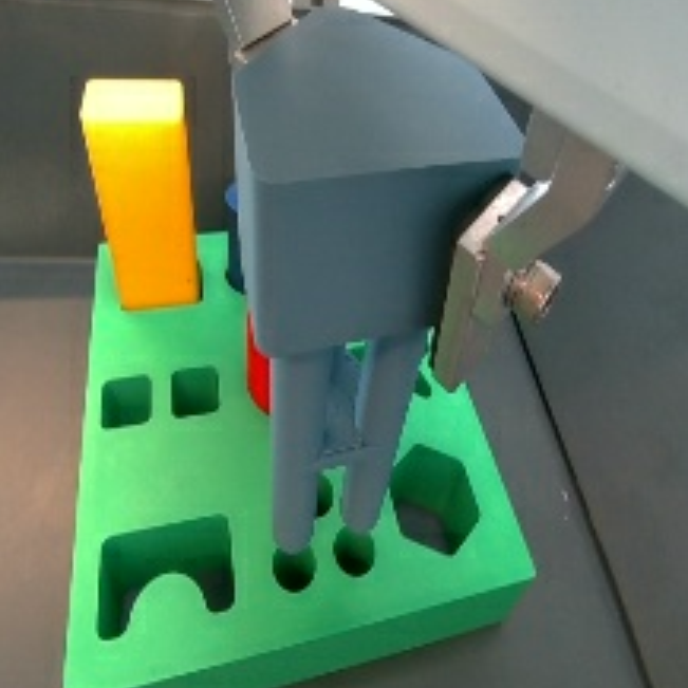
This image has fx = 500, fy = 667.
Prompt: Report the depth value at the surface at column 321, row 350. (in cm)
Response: 15.5 cm

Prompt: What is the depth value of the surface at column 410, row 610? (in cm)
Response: 24.2 cm

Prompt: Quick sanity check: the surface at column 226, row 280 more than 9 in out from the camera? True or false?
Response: true

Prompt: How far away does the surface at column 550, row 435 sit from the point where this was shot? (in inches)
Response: 14.7 in

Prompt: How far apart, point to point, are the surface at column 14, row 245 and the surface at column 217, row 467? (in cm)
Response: 25.6 cm

